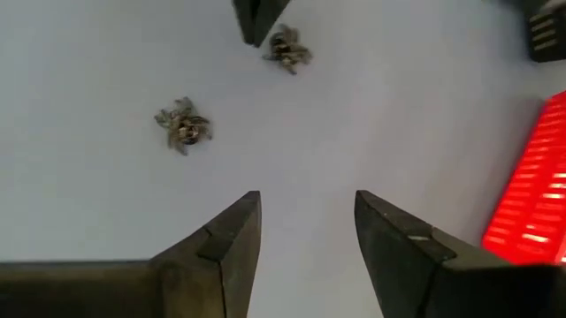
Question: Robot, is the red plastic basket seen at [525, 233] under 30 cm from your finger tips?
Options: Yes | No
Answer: Yes

